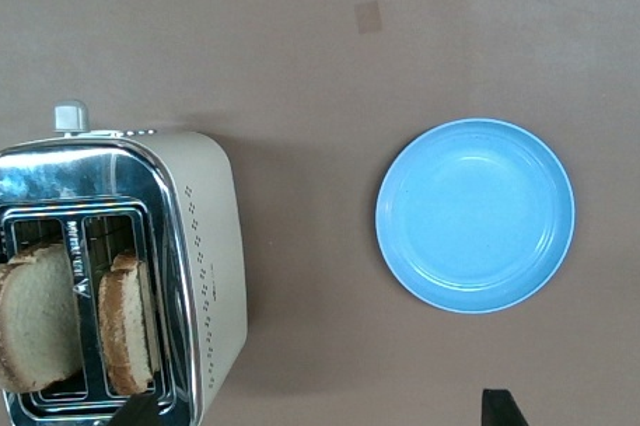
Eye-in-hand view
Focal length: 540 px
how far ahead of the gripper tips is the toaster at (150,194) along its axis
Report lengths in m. That'd be 0.224 metres.
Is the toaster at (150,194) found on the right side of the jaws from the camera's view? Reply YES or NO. NO.
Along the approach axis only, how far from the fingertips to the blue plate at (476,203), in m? 0.397 metres along the approach axis.
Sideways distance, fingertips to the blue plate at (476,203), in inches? 5.1 inches to the right, approximately.
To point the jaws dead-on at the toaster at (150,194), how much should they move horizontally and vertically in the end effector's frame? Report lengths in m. Move the gripper 0.138 metres to the left and 0.044 metres up.
